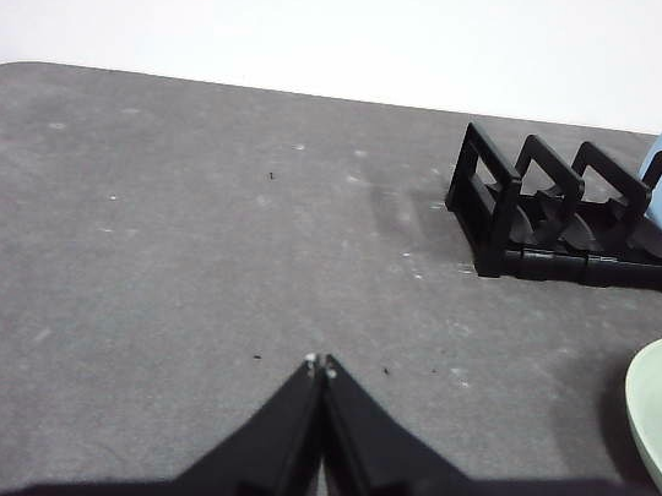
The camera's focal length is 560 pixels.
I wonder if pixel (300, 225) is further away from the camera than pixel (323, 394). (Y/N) Y
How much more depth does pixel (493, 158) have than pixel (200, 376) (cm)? 14.0 centimetres
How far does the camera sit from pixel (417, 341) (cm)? 33.8 centimetres
